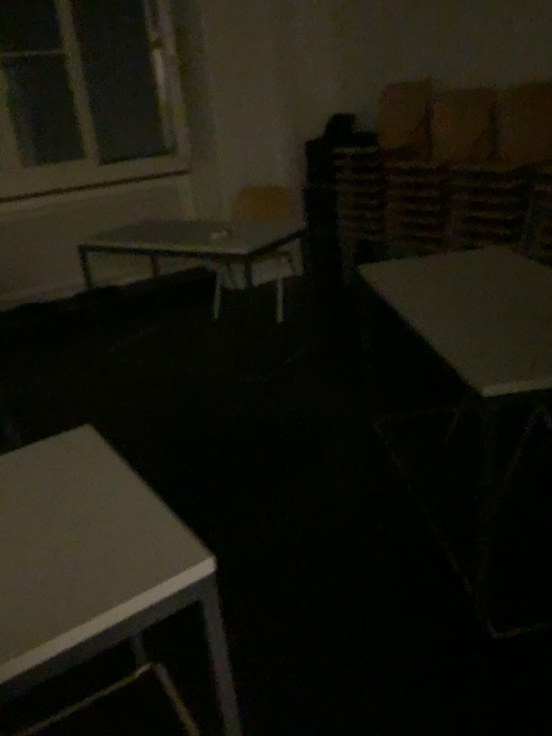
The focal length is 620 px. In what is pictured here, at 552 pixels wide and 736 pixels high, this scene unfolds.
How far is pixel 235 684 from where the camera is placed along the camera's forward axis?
1.60 metres

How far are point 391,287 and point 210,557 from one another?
4.55 ft

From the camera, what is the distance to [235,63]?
443cm

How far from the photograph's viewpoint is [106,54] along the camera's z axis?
4457mm

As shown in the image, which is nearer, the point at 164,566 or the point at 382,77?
the point at 164,566

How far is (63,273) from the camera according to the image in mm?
4594

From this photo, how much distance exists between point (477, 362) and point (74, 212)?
148 inches

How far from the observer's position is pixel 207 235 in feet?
11.4

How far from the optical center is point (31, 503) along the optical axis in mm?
1153

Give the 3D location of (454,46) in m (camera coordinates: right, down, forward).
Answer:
(1.13, -1.98, 3.91)

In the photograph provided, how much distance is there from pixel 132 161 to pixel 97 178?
11.6 inches

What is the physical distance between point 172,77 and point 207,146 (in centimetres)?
55

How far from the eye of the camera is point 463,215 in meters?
3.58

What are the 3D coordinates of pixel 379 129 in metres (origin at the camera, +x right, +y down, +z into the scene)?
(0.77, -1.69, 4.54)

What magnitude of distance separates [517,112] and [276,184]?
1.88m

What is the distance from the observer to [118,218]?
471 cm

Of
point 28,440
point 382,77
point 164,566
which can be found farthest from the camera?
point 382,77

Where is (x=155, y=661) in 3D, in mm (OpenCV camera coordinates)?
(-305, 769, 1582)

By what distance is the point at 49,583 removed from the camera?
95 cm

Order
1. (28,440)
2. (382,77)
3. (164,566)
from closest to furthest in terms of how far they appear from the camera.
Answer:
(164,566)
(28,440)
(382,77)

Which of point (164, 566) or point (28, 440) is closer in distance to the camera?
point (164, 566)

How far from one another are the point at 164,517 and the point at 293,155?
14.1ft
